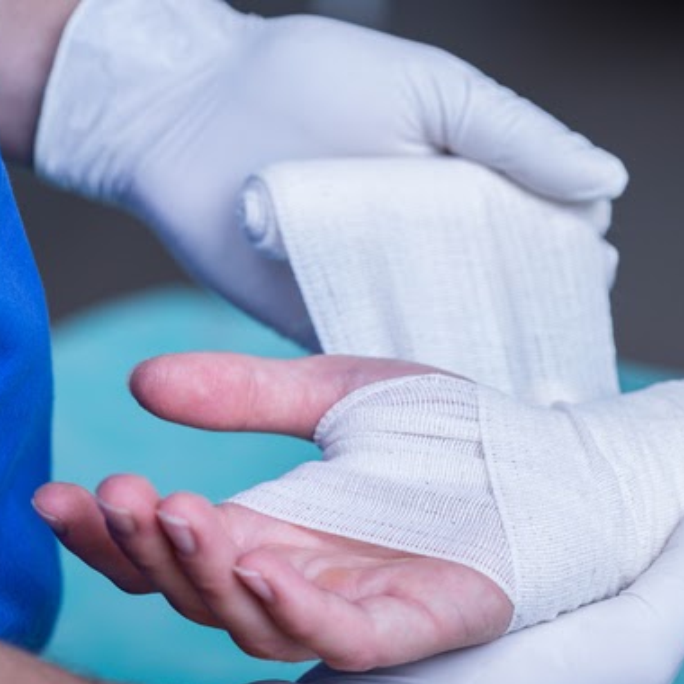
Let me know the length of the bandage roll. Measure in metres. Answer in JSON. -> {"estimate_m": 0.100}
